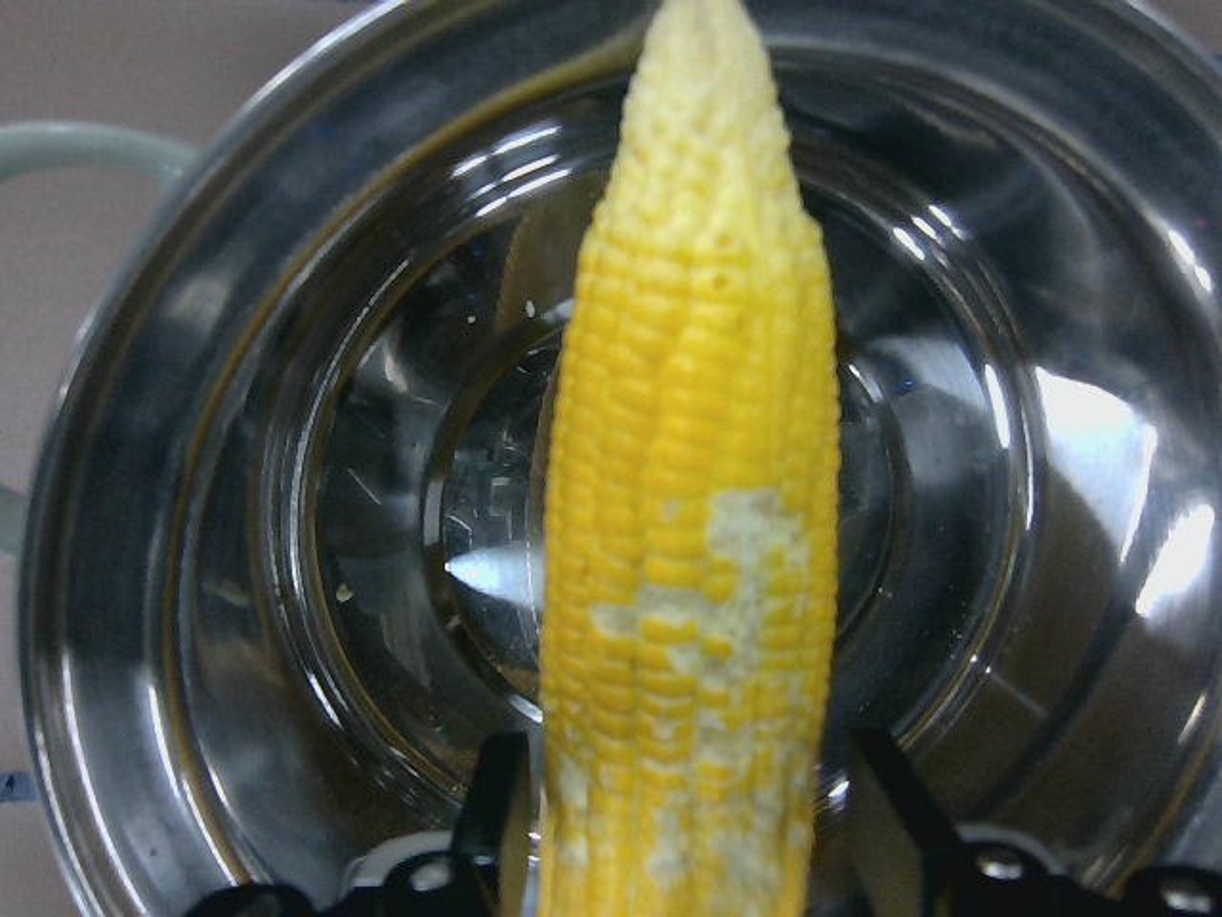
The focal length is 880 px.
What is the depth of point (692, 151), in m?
0.13
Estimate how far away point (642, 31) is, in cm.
14.4
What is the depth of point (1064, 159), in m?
0.17
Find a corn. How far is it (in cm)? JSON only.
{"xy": [690, 616], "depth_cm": 13.6}
